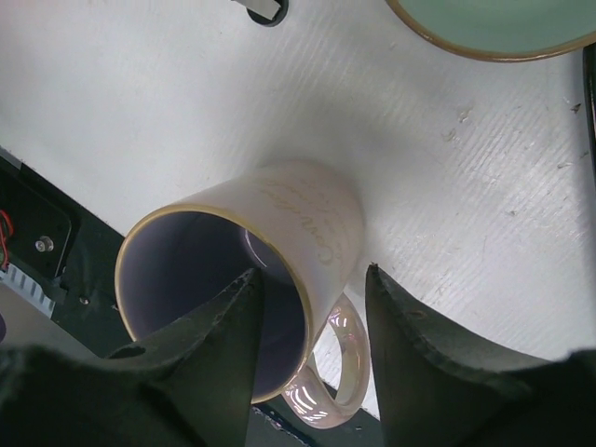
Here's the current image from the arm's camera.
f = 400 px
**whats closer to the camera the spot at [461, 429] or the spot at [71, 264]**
the spot at [461, 429]

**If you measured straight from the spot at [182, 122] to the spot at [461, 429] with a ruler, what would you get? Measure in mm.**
approx. 258 mm

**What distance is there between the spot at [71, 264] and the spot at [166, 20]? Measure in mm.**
approx. 214 mm

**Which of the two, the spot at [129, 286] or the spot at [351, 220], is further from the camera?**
the spot at [351, 220]

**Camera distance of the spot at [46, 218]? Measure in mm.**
approx. 335 mm

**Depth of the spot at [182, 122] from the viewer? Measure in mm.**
approx. 272 mm

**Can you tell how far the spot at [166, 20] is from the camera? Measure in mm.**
approx. 255 mm

